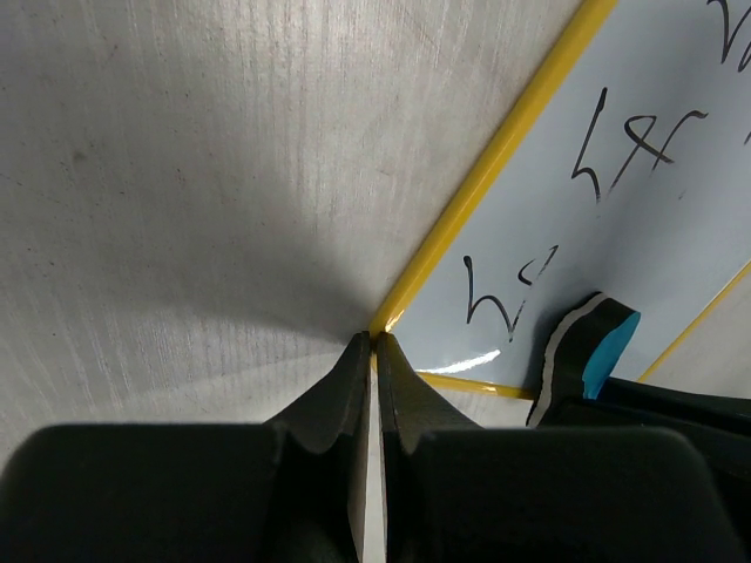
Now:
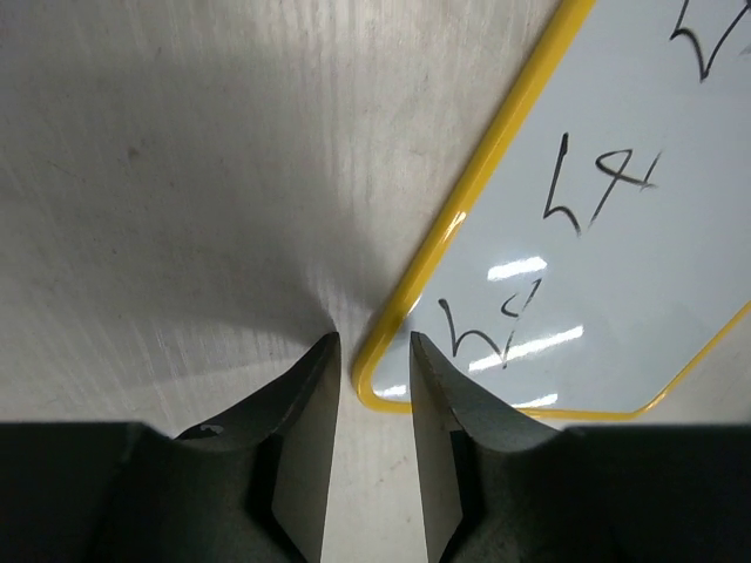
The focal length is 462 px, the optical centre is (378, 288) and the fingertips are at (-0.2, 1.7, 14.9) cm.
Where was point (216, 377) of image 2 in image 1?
[161, 399]
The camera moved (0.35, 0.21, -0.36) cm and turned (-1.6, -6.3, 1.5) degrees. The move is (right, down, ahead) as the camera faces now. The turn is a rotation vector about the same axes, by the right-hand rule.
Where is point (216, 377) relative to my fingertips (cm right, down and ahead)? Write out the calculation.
In image 1: (161, 399)
Lens distortion: small
Corrected for the turn = (161, 399) rotated by (1.6, 6.3, -1.5) degrees = (224, 386)
Parallax in y = 386 - 377 = 9 px, too small to triangulate
Depth by eye ≈ 13.9 cm
Right of the camera = (x - centre x) · depth / focal length = (216 - 378) · 13.9 / 462 = -4.9 cm
Down from the camera = (y - centre y) · depth / focal length = (377 - 288) · 13.9 / 462 = 2.7 cm
From the fingertips = (right, down, depth) - fingertips = (-4.9, 2.7, 13.9) - (-0.2, 1.7, 14.9) = (-4.7, 1.0, -1.0) cm
Between the fingers? maybe
